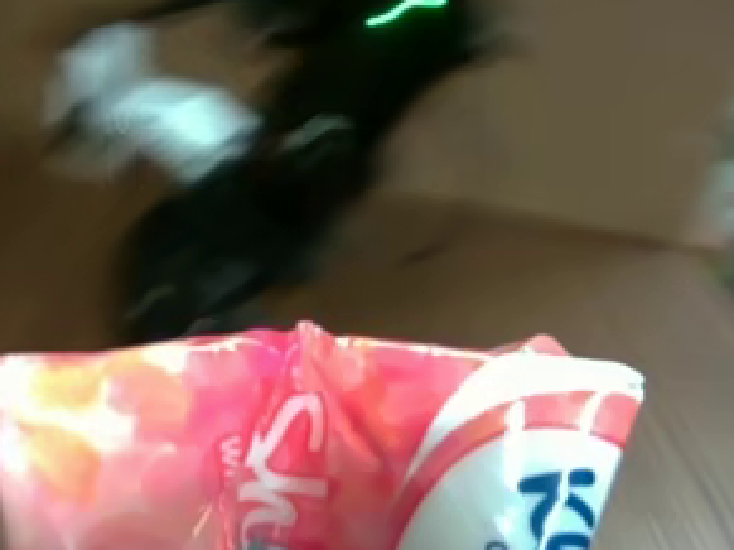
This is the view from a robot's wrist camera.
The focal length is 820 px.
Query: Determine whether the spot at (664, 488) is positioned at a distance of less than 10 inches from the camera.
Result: Nope.
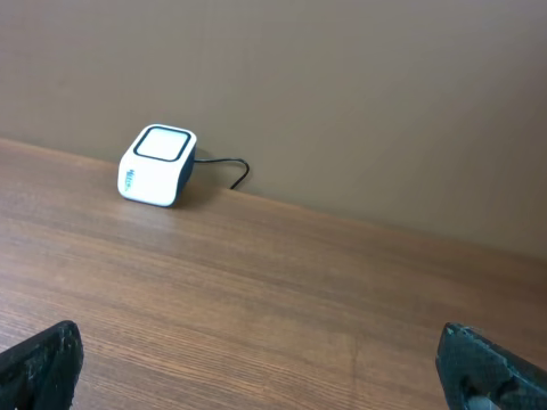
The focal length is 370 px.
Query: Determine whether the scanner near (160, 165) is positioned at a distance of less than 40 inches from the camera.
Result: Yep.
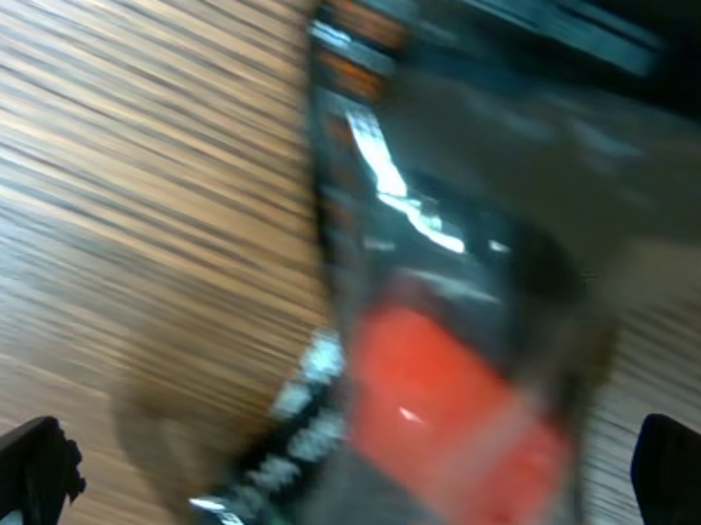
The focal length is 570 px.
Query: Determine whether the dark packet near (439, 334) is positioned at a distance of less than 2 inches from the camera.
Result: Nope.
